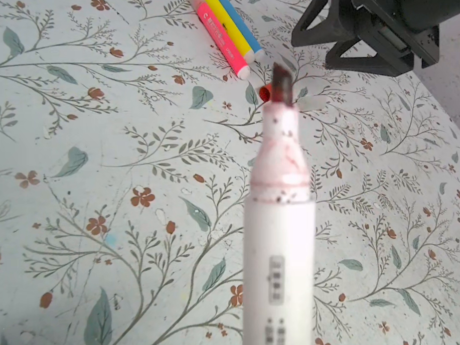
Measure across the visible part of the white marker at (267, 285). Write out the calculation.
Real size ~ 1.5 cm
Edges: (243, 285), (312, 287)
Apparent size = sqrt((312 - 243)**2 + (287 - 285)**2) = 69 px
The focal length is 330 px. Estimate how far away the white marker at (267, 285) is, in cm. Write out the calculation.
Distance = focal length * real size / apparent size = 330 * 1.5 / 69 = 7.2 cm
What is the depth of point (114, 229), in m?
0.222
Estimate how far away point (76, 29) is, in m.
0.291
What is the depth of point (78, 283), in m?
0.197
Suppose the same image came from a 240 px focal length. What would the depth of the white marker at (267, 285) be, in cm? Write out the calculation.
Distance = focal length * real size / apparent size = 240 * 1.5 / 69 = 5.2 cm
